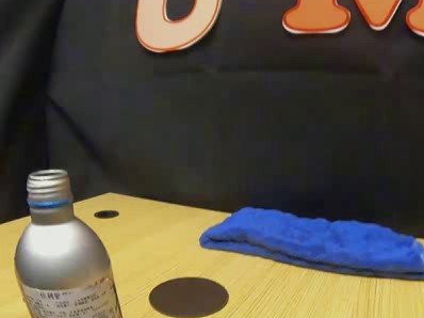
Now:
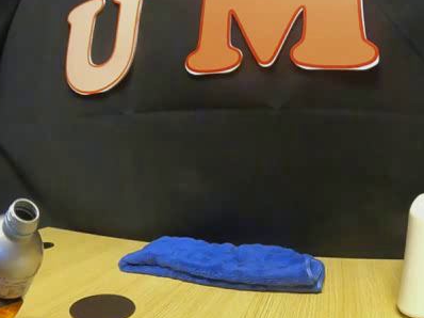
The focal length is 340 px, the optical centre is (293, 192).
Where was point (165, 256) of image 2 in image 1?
[256, 232]
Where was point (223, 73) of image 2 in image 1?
[327, 33]
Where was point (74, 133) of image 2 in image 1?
[146, 94]
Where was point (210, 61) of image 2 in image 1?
[312, 19]
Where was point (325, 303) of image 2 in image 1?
out of view
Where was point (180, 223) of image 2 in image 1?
[266, 194]
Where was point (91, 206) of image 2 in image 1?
[162, 173]
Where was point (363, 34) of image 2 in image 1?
out of view
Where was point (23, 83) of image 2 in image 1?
[85, 42]
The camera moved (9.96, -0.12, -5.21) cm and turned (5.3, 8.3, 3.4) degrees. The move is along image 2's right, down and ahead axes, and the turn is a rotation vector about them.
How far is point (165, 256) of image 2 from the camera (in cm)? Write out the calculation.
Match in image 1: (256, 232)
Lens distortion: too large to triangulate
Depth ≈ 57.7 cm
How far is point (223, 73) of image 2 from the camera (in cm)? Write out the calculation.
Match in image 1: (327, 33)
Lens distortion: too large to triangulate
Depth ≈ 62.4 cm
